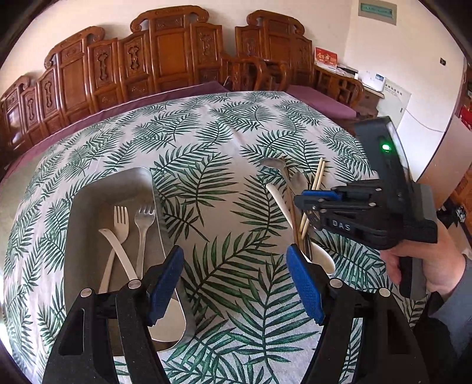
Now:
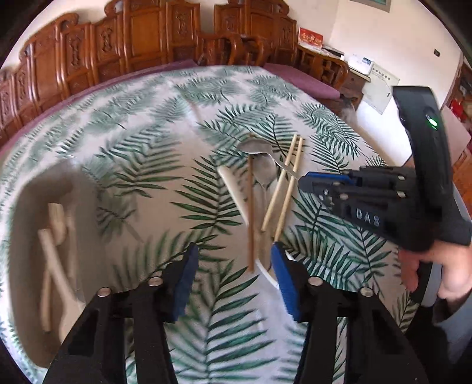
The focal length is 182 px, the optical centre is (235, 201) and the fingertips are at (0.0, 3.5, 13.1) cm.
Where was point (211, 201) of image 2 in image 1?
[263, 211]
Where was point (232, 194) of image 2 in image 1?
[279, 206]
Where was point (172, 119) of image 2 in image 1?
[218, 142]
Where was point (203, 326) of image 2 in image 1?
[262, 306]
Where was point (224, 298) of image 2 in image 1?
[277, 283]
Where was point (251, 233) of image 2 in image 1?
[295, 235]
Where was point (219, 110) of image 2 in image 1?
[257, 135]
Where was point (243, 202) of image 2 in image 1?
[287, 212]
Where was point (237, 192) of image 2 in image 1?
[282, 204]
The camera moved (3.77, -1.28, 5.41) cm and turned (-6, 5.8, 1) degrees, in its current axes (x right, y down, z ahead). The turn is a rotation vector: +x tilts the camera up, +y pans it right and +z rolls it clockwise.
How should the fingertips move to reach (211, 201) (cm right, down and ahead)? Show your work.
Same point in image 1: (263, 211)
Lens distortion: small
Without the rotation = (263, 211) rotated by (6, -5.8, -1) degrees = (244, 192)
Disparity in x = 244 - 211 = 33 px
Pixels from centre = 244 - 235 = 9 px
Depth = (focal length * move right - pixels from centre * move ahead) / disparity = (182 * 3.77 - 9 * 5.41) / 33 = (686.14 - 48.69) / 33 = 637.45 / 33 = 19.3 cm
Right of the camera = (x - centre x) * depth / focal length = (211 - 235) * 19.3 / 182 = -2.5 cm
Down from the camera = (y - centre y) * depth / focal length = (201 - 201) * 19.3 / 182 = 0.0 cm
From the fingertips = (right, down, depth) - fingertips = (-2.5, 0.0, 19.3) - (0.0, 3.5, 13.1) = (-2.5, -3.5, 6.2) cm
Between the fingers? no
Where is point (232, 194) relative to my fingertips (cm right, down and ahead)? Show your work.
Same point in image 1: (279, 206)
Lens distortion: small
Without the rotation = (279, 206) rotated by (6, -5.8, -1) degrees = (260, 186)
Disparity in x = 260 - 232 = 28 px
Pixels from centre = 260 - 235 = 25 px
Depth = (focal length * move right - pixels from centre * move ahead) / disparity = (182 * 3.77 - 25 * 5.41) / 28 = (686.14 - 135.25) / 28 = 550.89 / 28 = 19.7 cm
Right of the camera = (x - centre x) * depth / focal length = (232 - 235) * 19.7 / 182 = -0.3 cm
Down from the camera = (y - centre y) * depth / focal length = (194 - 201) * 19.7 / 182 = -0.8 cm
From the fingertips = (right, down, depth) - fingertips = (-0.3, -0.8, 19.7) - (0.0, 3.5, 13.1) = (-0.3, -4.3, 6.6) cm
Between the fingers? no
